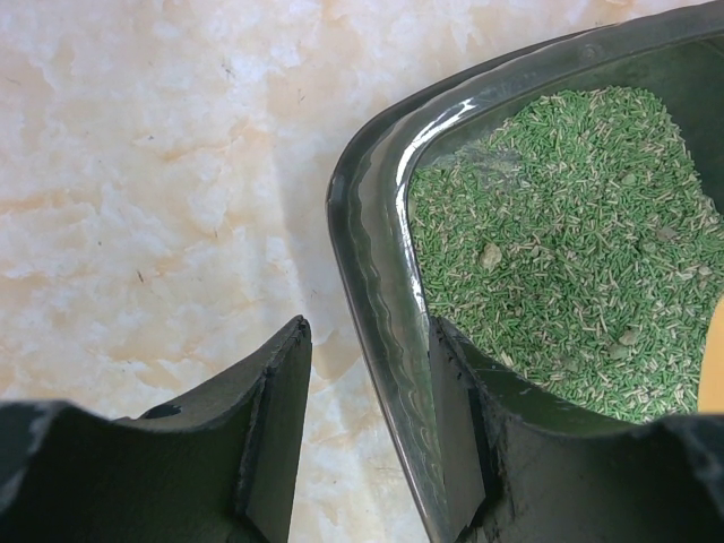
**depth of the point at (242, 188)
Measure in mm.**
It's about 291 millimeters away.

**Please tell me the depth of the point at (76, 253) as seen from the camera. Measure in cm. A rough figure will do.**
Roughly 29 centimeters from the viewpoint.

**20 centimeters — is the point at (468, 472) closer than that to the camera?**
yes

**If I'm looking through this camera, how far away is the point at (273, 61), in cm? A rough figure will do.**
It's about 29 centimeters away.

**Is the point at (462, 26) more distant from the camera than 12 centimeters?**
yes

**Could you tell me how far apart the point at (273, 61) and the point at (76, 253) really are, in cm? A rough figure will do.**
approx 18 centimeters

